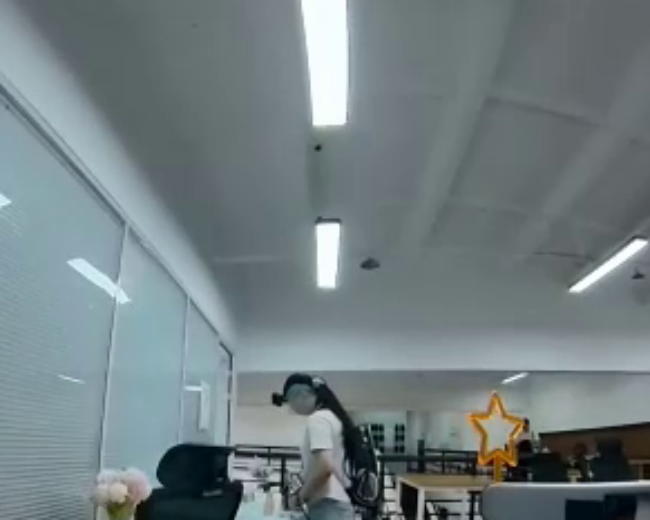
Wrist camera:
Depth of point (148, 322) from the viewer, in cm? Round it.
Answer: 191 centimetres
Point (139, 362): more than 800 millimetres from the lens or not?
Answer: yes
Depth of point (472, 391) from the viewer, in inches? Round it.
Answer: 232 inches
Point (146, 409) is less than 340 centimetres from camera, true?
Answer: yes
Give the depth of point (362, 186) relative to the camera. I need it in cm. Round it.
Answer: 388 centimetres
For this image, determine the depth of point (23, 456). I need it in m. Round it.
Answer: 0.69 metres
